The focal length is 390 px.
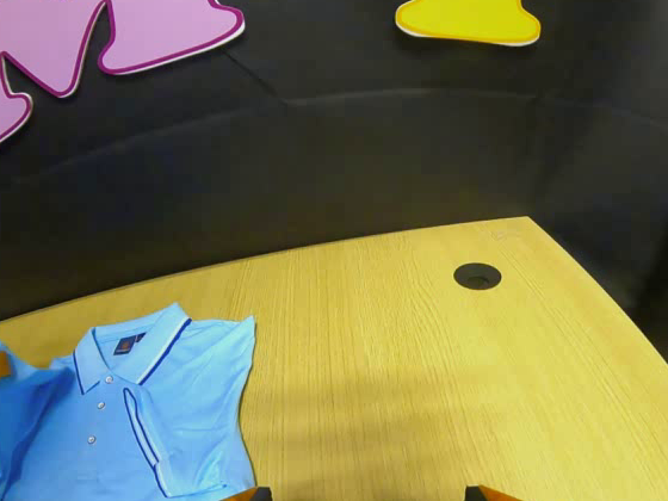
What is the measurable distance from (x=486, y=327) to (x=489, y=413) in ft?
0.357

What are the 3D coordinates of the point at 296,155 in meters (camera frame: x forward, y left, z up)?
(0.432, 0.044, 0.126)

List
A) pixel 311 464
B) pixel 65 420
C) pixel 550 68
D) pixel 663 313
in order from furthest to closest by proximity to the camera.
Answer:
pixel 663 313 → pixel 550 68 → pixel 65 420 → pixel 311 464

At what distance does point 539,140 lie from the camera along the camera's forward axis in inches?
16.74

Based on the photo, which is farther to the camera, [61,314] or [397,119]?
[61,314]

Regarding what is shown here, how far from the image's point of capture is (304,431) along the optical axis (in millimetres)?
267

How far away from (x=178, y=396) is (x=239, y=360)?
0.244 feet

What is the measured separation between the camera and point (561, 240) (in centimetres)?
50.6

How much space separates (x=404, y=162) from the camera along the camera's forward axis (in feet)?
1.477

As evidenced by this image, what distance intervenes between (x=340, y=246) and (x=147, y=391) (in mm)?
324

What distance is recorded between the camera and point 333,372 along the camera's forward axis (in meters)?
0.320

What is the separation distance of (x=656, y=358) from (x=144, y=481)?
1.562 feet

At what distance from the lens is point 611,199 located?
17.55 inches

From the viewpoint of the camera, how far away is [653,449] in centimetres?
17.2

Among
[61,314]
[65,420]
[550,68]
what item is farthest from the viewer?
[61,314]

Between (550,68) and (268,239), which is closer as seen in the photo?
(550,68)

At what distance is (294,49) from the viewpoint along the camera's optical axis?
34.0cm

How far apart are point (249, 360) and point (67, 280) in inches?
15.88

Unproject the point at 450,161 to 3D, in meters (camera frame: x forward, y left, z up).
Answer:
(0.451, -0.140, 0.130)

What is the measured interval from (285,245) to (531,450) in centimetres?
41.9

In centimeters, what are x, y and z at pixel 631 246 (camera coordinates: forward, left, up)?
(46.6, -45.5, 3.5)

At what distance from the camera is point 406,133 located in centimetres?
42.1

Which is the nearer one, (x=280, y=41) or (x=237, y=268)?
(x=280, y=41)
